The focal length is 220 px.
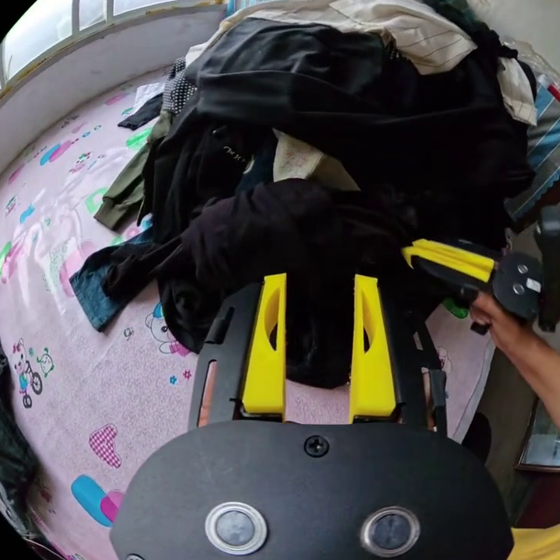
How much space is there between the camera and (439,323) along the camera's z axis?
0.206 meters

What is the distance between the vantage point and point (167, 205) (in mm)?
212

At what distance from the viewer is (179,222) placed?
210 mm

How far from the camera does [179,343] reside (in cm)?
17.4

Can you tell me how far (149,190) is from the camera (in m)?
0.220

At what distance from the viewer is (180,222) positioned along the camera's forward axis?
0.210 metres
